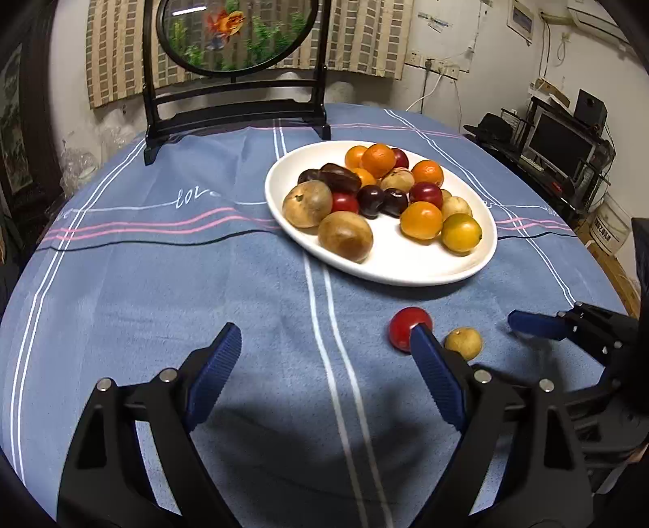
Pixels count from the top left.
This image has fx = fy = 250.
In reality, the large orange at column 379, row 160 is 4 cm wide.
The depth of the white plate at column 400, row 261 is 21 cm.
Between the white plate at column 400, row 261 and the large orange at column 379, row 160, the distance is 12 cm.
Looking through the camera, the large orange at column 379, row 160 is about 26 cm away.
